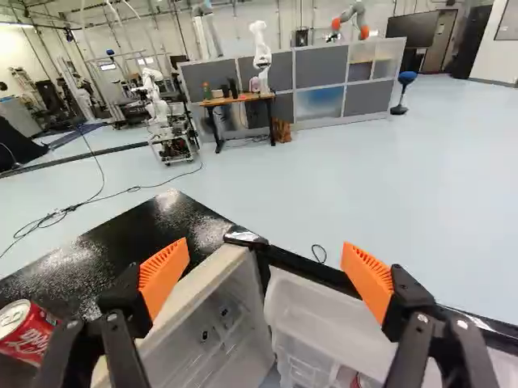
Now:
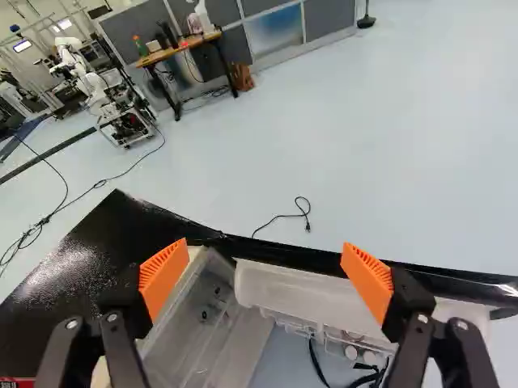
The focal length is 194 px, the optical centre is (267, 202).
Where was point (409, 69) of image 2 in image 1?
[435, 155]
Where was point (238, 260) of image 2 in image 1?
[273, 269]
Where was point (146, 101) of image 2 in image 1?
[196, 132]
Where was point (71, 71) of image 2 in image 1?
[147, 95]
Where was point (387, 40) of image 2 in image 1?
[416, 127]
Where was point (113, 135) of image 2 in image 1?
[160, 152]
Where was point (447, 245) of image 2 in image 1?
hidden
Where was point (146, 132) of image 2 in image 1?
[188, 156]
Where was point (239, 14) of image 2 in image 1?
[291, 85]
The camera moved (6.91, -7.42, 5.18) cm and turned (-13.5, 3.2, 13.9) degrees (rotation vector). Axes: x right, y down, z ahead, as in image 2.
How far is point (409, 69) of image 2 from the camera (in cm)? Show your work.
In image 1: (435, 155)
Lens distortion: small
Corrected for the turn = (435, 155) rotated by (13.5, -3.2, -13.9) degrees = (412, 64)
Parallax in y = 64 - 69 = -5 px, too small to triangulate
Estimated depth: about 210.3 cm
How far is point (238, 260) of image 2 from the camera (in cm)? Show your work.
In image 1: (273, 269)
Lens distortion: small
Corrected for the turn = (273, 269) rotated by (13.5, -3.2, -13.9) degrees = (272, 219)
Parallax in y = 219 - 260 = -41 px
Pixels from centre = 219 - 202 = 17 px
Depth = (focal length * move down - pixels from centre * move ahead) / parallax = (194 * (-7.42) - 17 * 5.18) / (-41) = (-1439.48 - 88.06) / (-41) = -1527.54 / (-41) = 37.3 cm
